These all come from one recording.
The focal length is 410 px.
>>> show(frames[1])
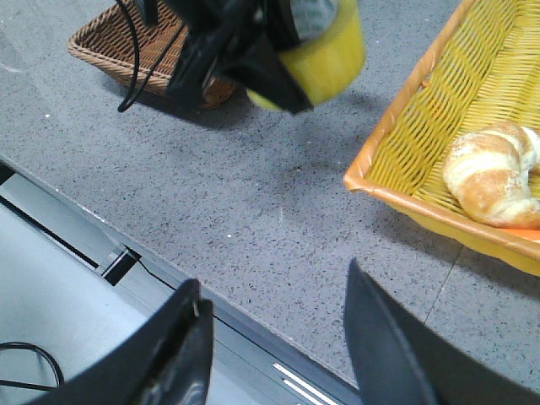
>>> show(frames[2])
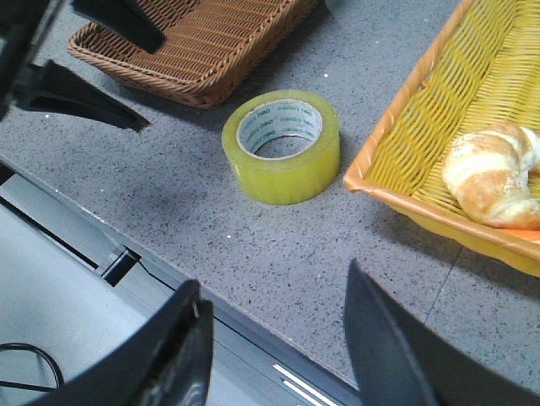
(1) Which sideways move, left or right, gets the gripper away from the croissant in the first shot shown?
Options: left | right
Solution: left
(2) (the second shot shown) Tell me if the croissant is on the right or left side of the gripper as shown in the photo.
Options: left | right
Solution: right
